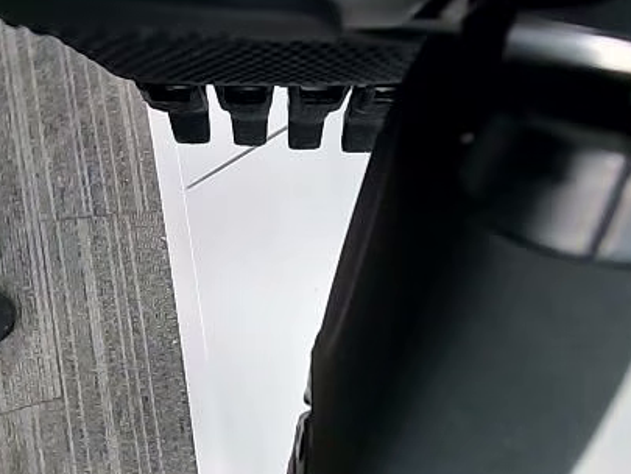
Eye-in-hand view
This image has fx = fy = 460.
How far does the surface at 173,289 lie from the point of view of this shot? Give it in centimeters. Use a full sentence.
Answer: The surface at 173,289 lies at roughly 62 centimeters from the camera.
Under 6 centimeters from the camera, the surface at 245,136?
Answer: Nope.
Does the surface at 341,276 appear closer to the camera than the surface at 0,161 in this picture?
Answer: Yep.
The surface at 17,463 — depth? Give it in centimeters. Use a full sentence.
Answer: From where the picture was taken, the surface at 17,463 is about 51 centimeters away.
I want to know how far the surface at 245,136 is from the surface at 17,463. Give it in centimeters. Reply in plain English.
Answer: Straight-line distance, the surface at 245,136 to the surface at 17,463: 55 centimeters.
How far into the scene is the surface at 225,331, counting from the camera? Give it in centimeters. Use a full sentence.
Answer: The distance between the camera and the surface at 225,331 comes out to 50 centimeters.
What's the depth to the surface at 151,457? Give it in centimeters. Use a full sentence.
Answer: Judging by eye, the surface at 151,457 is 59 centimeters from the camera.
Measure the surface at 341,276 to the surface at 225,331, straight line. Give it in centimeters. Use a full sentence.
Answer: The actual distance between the surface at 341,276 and the surface at 225,331 is close to 46 centimeters.
